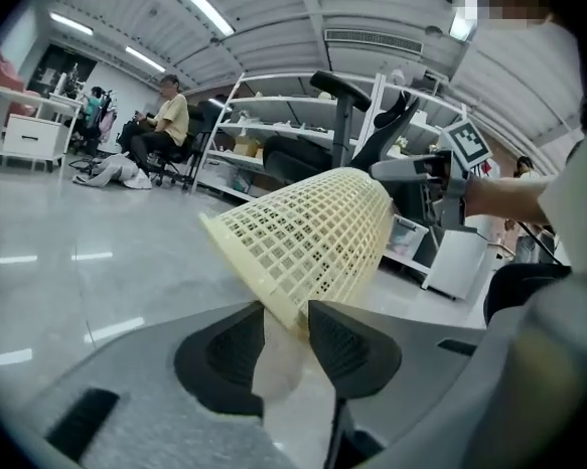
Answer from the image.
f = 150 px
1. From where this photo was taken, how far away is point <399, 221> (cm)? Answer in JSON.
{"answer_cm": 107.3}
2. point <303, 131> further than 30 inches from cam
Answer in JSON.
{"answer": true}
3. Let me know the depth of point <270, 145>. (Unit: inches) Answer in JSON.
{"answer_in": 19.0}
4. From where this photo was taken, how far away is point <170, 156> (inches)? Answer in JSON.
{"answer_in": 49.5}
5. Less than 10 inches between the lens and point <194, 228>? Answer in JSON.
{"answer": false}
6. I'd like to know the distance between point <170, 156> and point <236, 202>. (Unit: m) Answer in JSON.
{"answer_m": 1.014}
